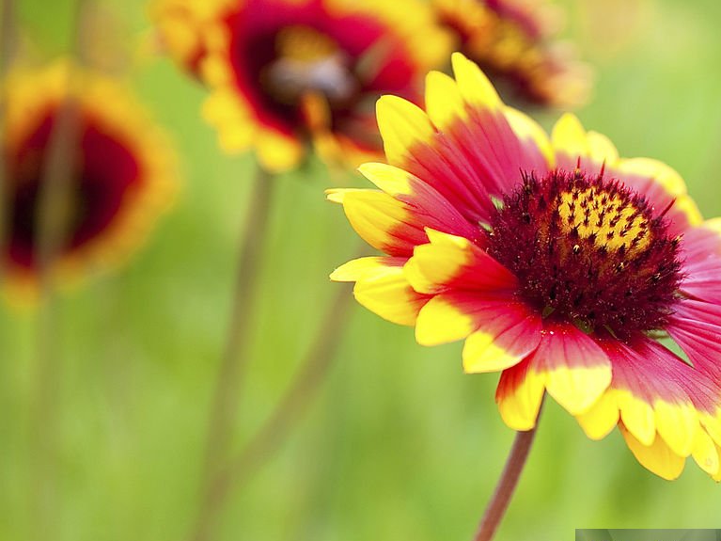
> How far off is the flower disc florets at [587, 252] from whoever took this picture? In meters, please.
Maybe 0.201 meters.
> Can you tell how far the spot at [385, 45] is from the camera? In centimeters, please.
Maybe 29.6 centimeters.
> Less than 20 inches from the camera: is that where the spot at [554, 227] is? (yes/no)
Yes
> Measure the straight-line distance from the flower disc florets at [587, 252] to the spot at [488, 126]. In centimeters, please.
Close to 2.3 centimeters.
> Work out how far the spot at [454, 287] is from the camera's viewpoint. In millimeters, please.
186 millimeters or so.
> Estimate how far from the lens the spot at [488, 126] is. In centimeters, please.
Somewhere near 21.0 centimeters.
